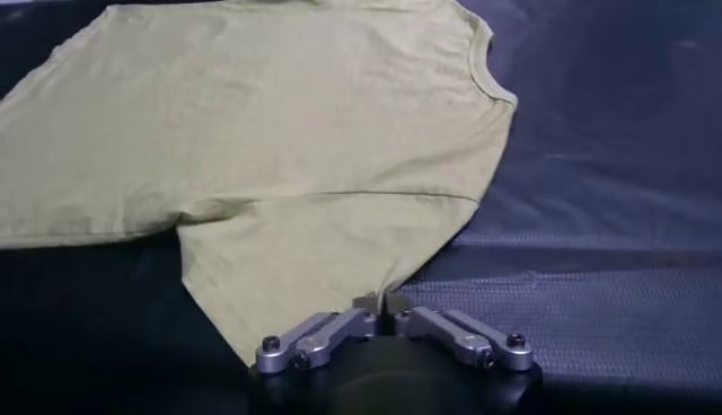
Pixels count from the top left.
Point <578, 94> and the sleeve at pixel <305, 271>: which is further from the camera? point <578, 94>
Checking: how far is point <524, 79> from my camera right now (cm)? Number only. 37.9
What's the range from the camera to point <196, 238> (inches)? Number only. 11.0
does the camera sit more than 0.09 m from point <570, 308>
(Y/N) Y
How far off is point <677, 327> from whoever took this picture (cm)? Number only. 21.1
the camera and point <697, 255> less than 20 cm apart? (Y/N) N
